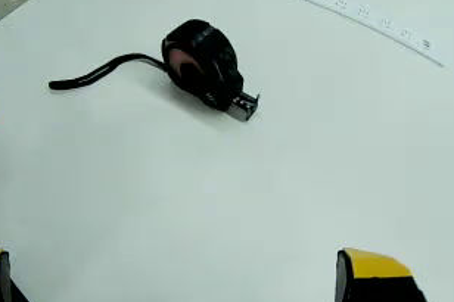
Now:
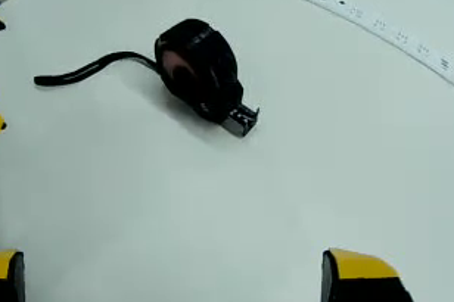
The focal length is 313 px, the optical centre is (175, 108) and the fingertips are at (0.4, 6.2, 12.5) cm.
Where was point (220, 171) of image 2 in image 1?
[225, 160]
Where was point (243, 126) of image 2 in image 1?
[246, 111]
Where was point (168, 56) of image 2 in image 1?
[175, 54]
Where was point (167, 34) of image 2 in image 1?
[172, 35]
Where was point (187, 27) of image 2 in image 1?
[191, 27]
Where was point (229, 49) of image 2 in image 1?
[229, 44]
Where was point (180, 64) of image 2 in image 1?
[186, 60]
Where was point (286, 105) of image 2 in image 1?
[283, 92]
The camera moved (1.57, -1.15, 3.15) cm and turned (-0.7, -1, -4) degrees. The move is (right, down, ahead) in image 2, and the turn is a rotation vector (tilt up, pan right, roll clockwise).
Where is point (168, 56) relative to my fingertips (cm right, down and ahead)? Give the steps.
Same point in image 1: (175, 54)
Lens distortion: small
With the camera's turn undone = (175, 54) rotated by (0.7, 1, 4) degrees = (184, 50)
Parallax in x = 184 − 168 = 16 px
Pixels from centre = 184 − 175 = 9 px
Depth = (focal length × move right − pixels from centre × move ahead) / parallax = (313 × 1.57 − 9 × 3.15) / 16 = (491.41 − 28.35) / 16 = 463.06 / 16 = 28.9 cm
Right of the camera = (x − centre x) × depth / focal length = (168 − 175) × 28.9 / 313 = -0.6 cm
Down from the camera = (y − centre y) × depth / focal length = (56 − 108) × 28.9 / 313 = -4.8 cm
Offset = (right, down, depth) − fingertips = (-0.6, -4.8, 28.9) − (0.4, 6.2, 12.5) = (-1.0, -11.0, 16.4) cm
If I closed now, would that point be between the fingertips? no
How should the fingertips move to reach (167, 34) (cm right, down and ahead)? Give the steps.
Same point in image 1: (172, 35)
Lens distortion: small
With the camera's turn undone = (172, 35) rotated by (0.7, 1, 4) degrees = (183, 31)
Parallax in x = 183 − 167 = 16 px
Pixels from centre = 183 − 175 = 8 px
Depth = (focal length × move right − pixels from centre × move ahead) / parallax = (313 × 1.57 − 8 × 3.15) / 16 = (491.41 − 25.2) / 16 = 466.21 / 16 = 29.1 cm
Right of the camera ≈ -0.8 cm
Down from the camera ≈ -7.1 cm
Offset = (right, down, depth) − fingertips = (-0.8, -7.1, 29.1) − (0.4, 6.2, 12.5) = (-1.2, -13.3, 16.6) cm
If I closed now, would that point be between the fingertips? no
